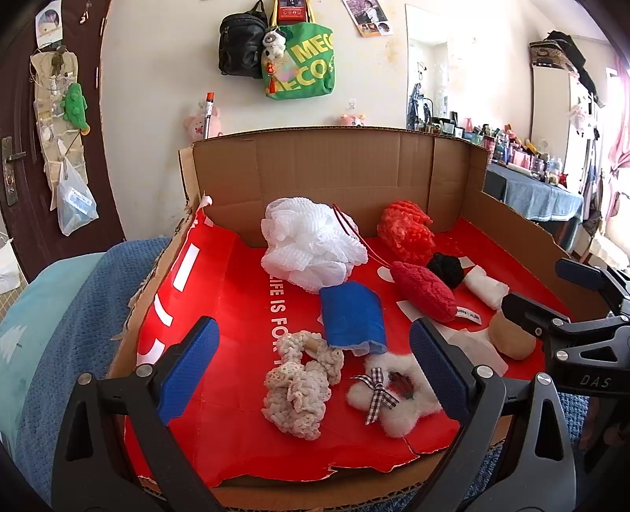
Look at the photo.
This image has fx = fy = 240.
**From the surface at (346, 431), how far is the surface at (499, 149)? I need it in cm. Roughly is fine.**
165 cm.

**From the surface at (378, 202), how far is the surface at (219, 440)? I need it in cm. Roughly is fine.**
28 cm.

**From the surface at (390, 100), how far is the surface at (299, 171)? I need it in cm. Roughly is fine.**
118 cm.

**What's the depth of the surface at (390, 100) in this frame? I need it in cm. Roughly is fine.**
108 cm.

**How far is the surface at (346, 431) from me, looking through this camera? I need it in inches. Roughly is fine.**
4 in.

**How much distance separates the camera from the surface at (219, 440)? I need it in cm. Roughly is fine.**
10 cm.

